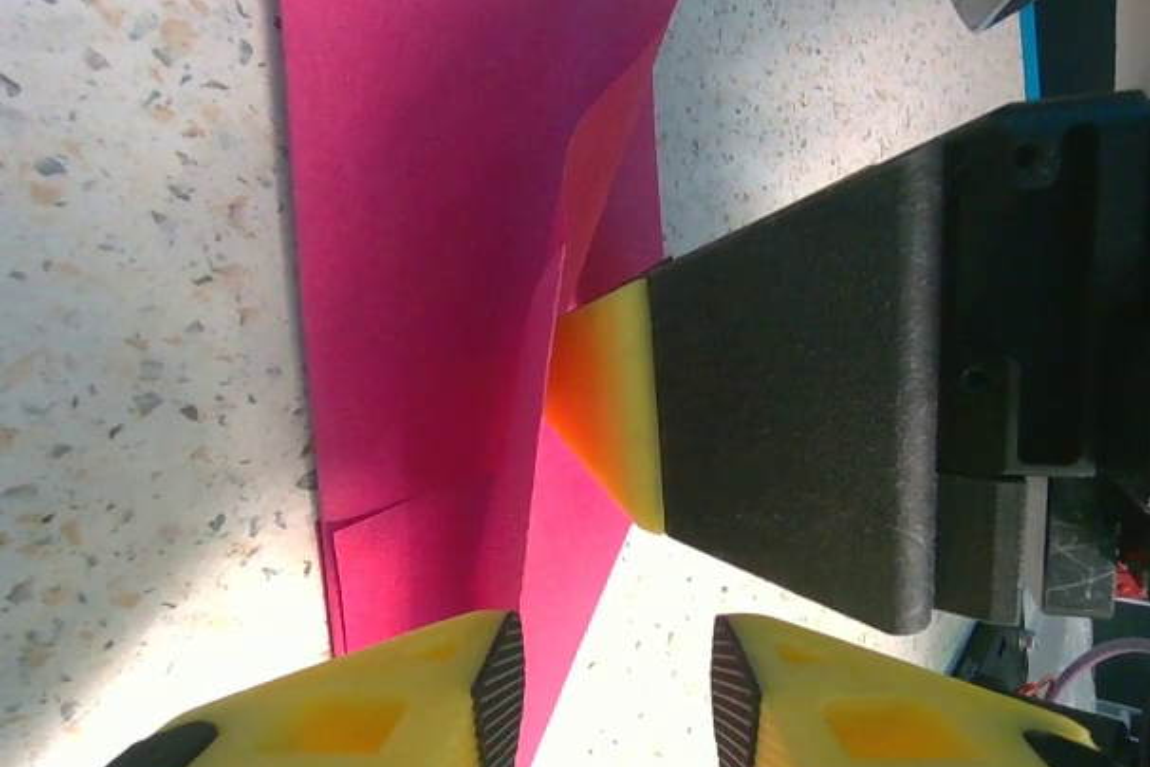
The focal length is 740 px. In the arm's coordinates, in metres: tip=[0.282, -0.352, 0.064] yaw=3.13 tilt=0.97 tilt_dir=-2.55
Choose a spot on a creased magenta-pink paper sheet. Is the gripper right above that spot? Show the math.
Creased magenta-pink paper sheet: at (469, 97)
Where the gripper would land: (386, 577)
Offset right in the image ≈ 0.016 m
Offset up in the image ≈ 0.088 m
Image right, in the arm's axes = (cos(yaw), sin(yaw)) = (cos(3.13), sin(3.13)) = (-1.000, 0.012)
Image up, in the arm's axes = (-sin(yaw), cos(yaw)) = (-0.012, -1.000)
Move = offset right · image right + offset up · image up = 0.016 · (-1.000, 0.012) + 0.088 · (-0.012, -1.000) = (-0.017, -0.088) m
Goal = tip + move = (0.282, -0.352) + (-0.017, -0.088) = (0.265, -0.440) m
Length of the move = √((-0.017)² + (-0.088)²) = 0.090 m
Lined up (within 0.02 m)? 0.090 ≥ 0.02, so no
